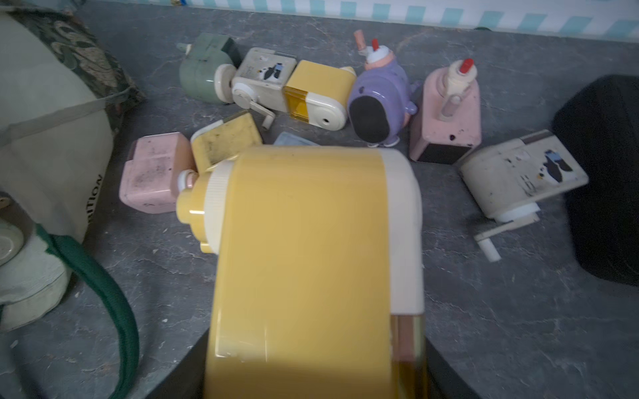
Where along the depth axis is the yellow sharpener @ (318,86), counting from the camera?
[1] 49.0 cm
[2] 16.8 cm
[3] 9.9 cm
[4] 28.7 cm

[4] 28.7 cm

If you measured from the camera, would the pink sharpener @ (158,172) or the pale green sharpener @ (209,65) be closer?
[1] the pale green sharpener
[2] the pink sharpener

[2] the pink sharpener

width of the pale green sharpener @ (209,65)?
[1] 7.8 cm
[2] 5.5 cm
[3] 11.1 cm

[1] 7.8 cm

